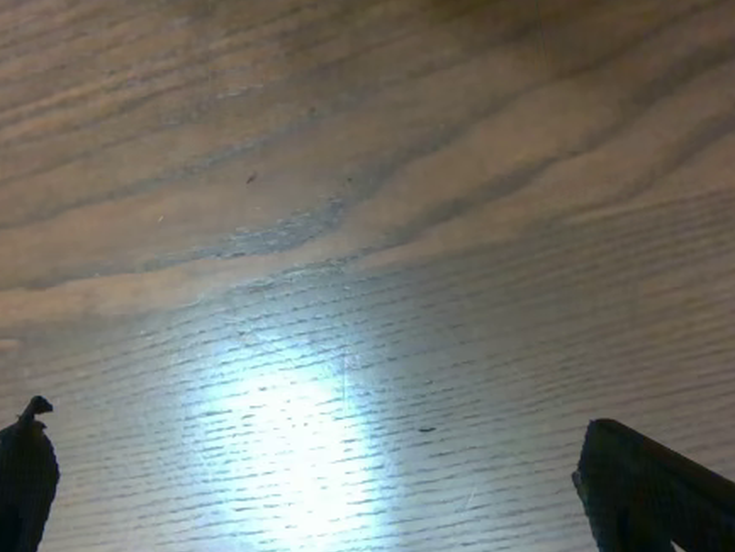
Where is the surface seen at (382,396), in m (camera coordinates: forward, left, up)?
(0.215, -0.005, -0.046)

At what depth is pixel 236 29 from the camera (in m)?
0.18

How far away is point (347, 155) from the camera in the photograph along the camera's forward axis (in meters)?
0.19

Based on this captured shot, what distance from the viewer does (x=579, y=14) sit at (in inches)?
7.01

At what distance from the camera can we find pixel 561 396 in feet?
0.70

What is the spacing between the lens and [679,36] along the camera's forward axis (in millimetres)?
179

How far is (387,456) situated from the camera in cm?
22.2

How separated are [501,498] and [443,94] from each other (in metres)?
0.16

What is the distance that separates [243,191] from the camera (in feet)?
0.64

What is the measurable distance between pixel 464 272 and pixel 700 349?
0.286ft

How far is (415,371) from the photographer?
0.21 metres

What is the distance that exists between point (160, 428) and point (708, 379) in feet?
0.69

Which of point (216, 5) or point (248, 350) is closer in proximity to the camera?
point (216, 5)

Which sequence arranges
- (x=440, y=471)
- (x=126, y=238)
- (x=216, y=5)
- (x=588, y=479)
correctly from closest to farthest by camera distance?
(x=588, y=479)
(x=216, y=5)
(x=126, y=238)
(x=440, y=471)

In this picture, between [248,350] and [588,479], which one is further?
[248,350]

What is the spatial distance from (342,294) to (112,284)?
0.293ft

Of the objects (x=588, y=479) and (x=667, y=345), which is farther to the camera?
(x=667, y=345)

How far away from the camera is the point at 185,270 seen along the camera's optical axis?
20.3 centimetres

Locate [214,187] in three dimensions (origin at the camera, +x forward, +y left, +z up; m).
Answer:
(0.195, 0.056, 0.032)

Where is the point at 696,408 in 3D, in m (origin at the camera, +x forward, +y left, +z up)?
(0.212, -0.119, -0.048)

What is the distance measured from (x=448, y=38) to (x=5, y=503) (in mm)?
171

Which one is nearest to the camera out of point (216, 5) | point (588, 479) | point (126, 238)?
point (588, 479)

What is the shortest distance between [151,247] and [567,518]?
19.4 centimetres
